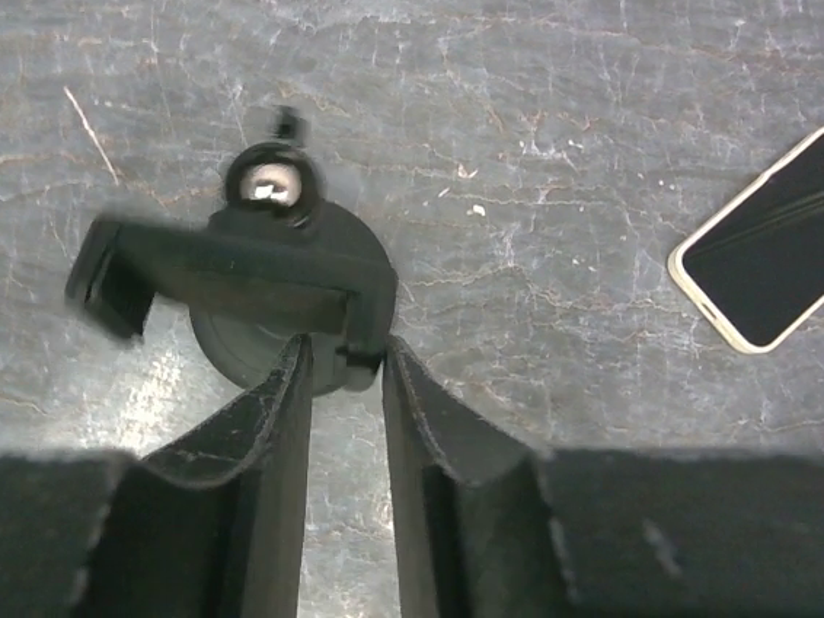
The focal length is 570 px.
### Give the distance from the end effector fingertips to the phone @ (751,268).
approx 29.7 centimeters

